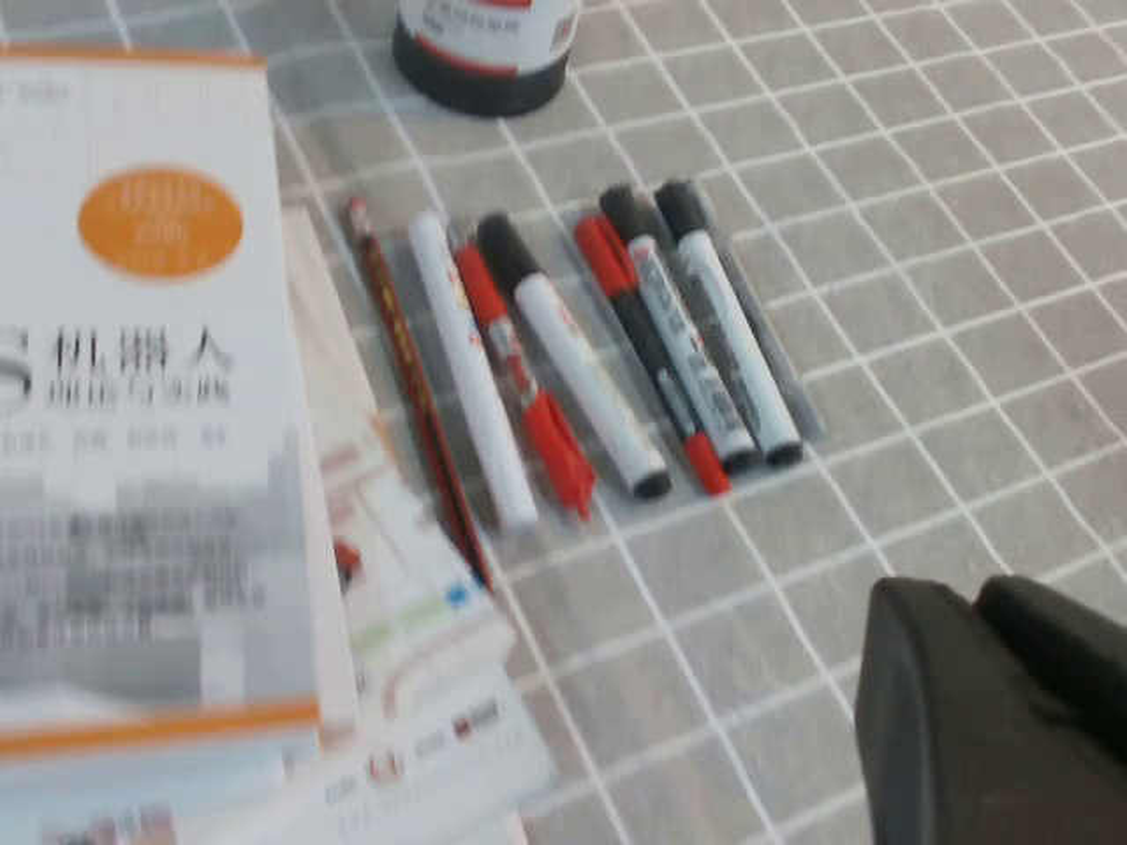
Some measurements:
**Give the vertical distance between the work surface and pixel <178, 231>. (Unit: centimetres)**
6.0 cm

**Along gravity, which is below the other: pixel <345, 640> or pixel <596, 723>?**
pixel <596, 723>

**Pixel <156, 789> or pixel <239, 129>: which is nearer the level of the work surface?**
pixel <156, 789>

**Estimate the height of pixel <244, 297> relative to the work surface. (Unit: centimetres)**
6.0 cm

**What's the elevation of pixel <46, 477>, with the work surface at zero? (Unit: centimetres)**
6.2 cm

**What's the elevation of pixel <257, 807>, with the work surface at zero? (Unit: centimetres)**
3.1 cm

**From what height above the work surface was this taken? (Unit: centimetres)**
34.7 cm

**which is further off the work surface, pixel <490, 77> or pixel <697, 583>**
pixel <490, 77>

